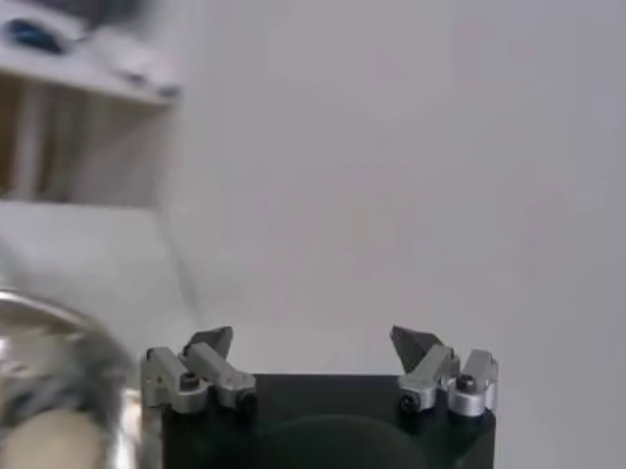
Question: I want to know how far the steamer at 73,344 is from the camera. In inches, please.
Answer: 14.2 inches

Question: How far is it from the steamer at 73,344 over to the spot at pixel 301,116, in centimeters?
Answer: 35.2 centimeters

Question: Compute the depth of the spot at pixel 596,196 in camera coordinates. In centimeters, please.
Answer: 28.6 centimeters

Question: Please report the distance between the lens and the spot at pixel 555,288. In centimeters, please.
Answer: 30.0 centimeters

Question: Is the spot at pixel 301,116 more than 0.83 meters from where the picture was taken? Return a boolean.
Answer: False

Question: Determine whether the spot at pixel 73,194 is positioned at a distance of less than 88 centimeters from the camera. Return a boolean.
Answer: False

